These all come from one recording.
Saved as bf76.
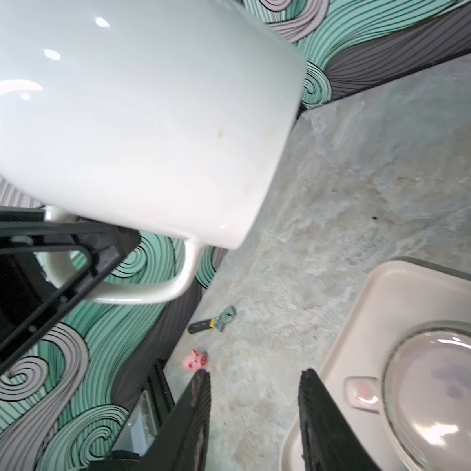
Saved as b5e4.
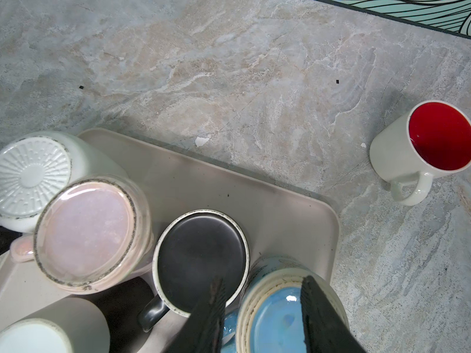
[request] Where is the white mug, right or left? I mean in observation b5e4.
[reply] right
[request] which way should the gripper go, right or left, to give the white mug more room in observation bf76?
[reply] right
